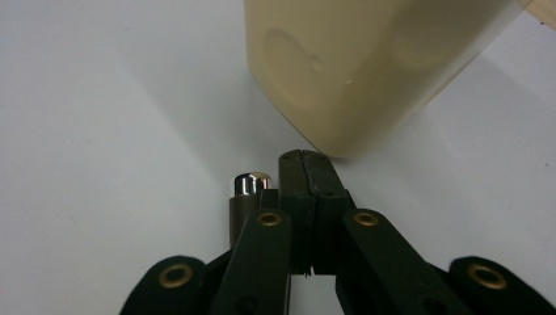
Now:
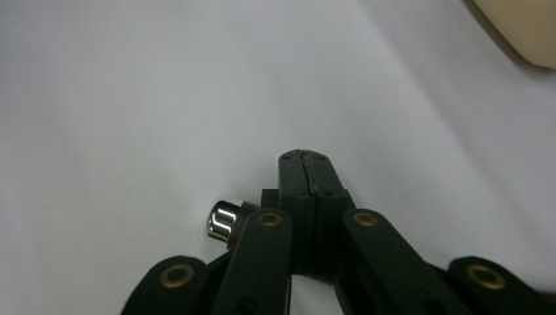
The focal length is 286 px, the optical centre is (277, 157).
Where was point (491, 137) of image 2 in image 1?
hidden
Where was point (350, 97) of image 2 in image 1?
[154, 226]
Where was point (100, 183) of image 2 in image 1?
out of view
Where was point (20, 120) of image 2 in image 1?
out of view
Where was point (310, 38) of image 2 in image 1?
[111, 166]
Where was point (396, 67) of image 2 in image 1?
[203, 183]
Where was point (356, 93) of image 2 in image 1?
[160, 221]
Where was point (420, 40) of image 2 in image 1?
[226, 148]
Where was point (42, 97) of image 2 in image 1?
out of view
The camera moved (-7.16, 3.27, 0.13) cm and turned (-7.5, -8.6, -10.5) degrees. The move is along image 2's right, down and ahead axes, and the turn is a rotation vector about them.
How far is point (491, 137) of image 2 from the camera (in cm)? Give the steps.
In image 1: hidden, so can't triangulate
Depth by eye ≈ 12.6 cm
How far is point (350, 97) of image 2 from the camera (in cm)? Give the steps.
In image 1: (154, 226)
Lens distortion: small
Without the rotation = (154, 226) rotated by (7.5, 8.6, 10.5) degrees = (197, 167)
Shift in x = 197 - 350 = -153 px
Pixels from centre = 197 - 277 = -80 px
Depth = (focal length × move right - pixels from centre × move ahead) / shift = (286 × (-7.16) - (-80) × 0.13) / (-153) = (-2047.76 - (-10.4)) / (-153) = -2037.36 / (-153) = 13.3 cm
